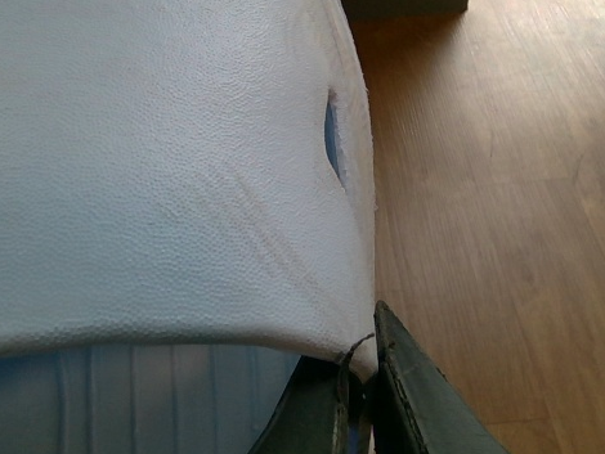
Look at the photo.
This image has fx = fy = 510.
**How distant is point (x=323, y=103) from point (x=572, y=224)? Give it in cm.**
53.8 cm

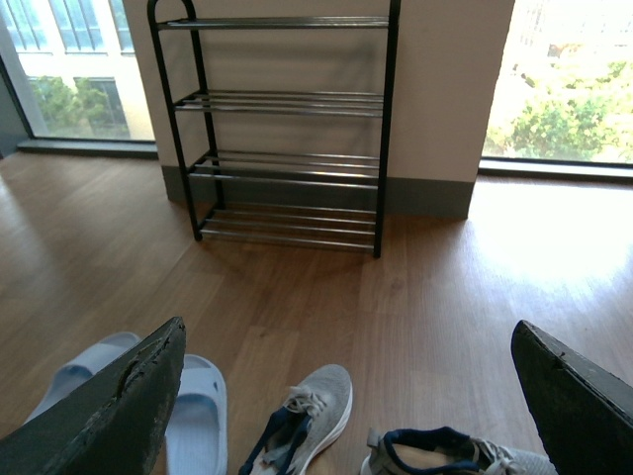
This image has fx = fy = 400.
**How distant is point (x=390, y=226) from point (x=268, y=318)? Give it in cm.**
47.8 cm

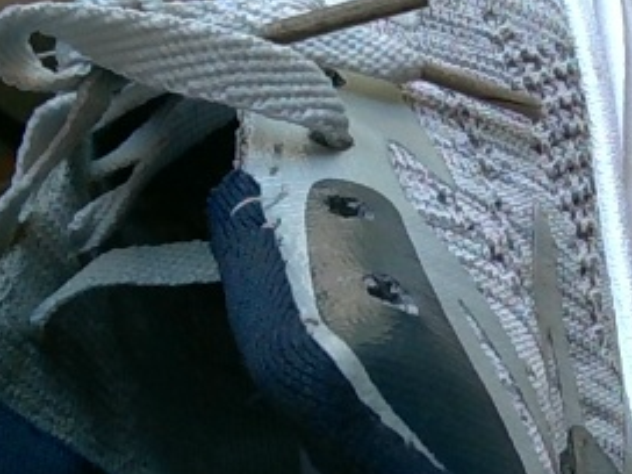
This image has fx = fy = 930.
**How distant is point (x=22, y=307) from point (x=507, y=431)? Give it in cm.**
7.7 cm

